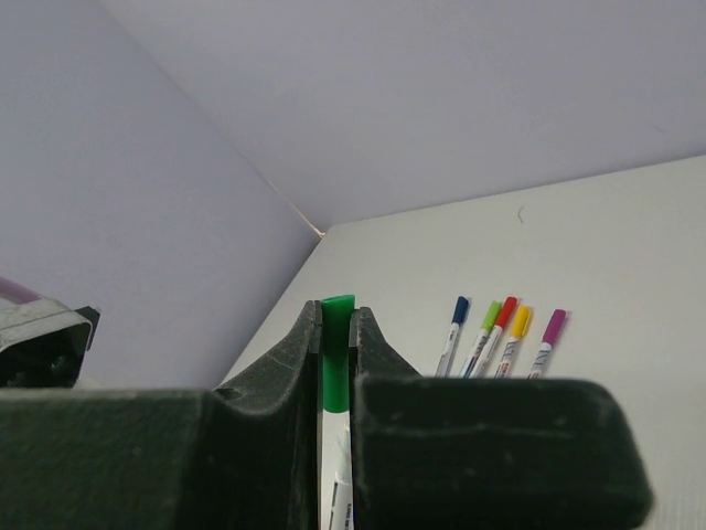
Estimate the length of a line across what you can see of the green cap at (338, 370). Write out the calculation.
Physical size ≈ 4.2 cm
Opposite edges: (338, 296), (338, 412)
Size in pixels = 412 - 296 = 116 px
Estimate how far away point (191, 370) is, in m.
0.820
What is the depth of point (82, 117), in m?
0.724
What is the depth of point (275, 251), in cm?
96.2
